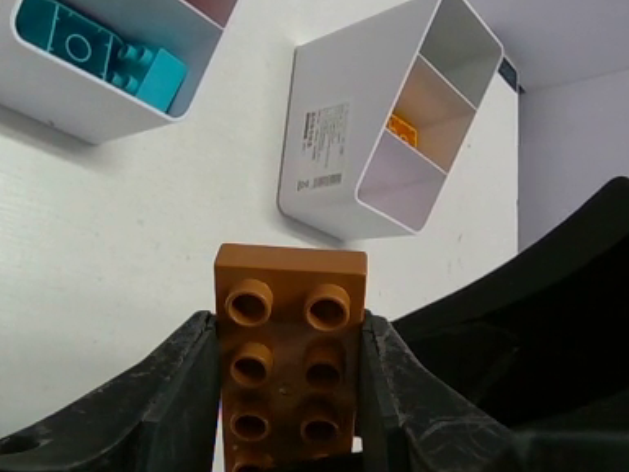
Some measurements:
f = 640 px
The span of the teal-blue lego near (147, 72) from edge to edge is 3.7 centimetres.
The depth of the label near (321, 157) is 45.9 centimetres.
